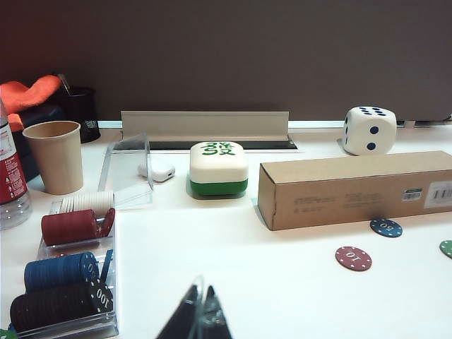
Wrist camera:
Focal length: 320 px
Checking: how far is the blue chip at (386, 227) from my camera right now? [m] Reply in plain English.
The depth of the blue chip at (386, 227) is 0.413 meters.

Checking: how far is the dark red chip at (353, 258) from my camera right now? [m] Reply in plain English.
The depth of the dark red chip at (353, 258) is 0.360 meters.

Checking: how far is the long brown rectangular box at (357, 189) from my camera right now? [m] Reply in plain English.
The depth of the long brown rectangular box at (357, 189) is 0.406 meters.

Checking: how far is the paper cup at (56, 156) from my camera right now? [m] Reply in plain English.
The depth of the paper cup at (56, 156) is 0.450 meters.

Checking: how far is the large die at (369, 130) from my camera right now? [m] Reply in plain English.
The depth of the large die at (369, 130) is 0.604 meters.

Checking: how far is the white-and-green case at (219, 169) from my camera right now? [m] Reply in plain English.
The depth of the white-and-green case at (219, 169) is 0.450 meters.

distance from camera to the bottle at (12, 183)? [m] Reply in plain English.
In this image, the depth of the bottle at (12, 183) is roughly 0.388 meters.

